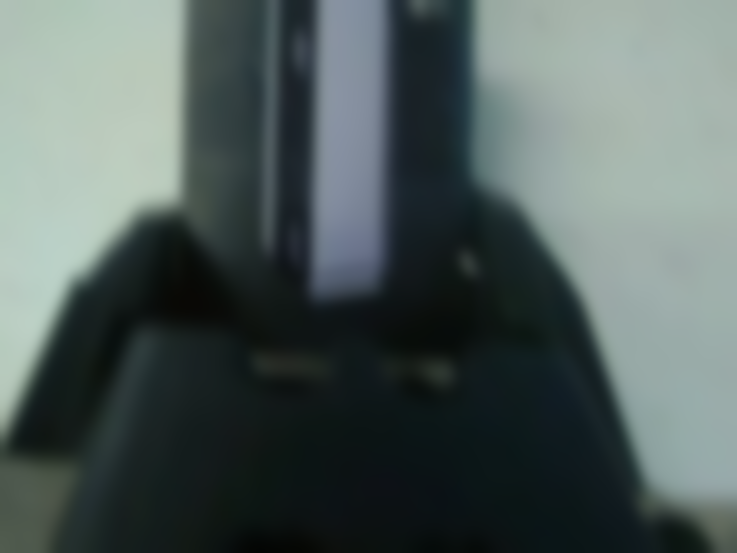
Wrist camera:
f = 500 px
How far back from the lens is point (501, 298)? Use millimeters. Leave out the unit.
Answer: 84
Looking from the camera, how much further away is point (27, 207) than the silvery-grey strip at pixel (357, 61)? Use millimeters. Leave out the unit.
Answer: 56
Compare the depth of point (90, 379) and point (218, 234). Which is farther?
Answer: point (218, 234)
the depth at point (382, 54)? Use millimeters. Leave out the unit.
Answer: 88
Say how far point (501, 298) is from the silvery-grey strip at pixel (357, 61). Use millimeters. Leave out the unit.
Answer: 48
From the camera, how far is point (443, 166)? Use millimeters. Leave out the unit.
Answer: 96
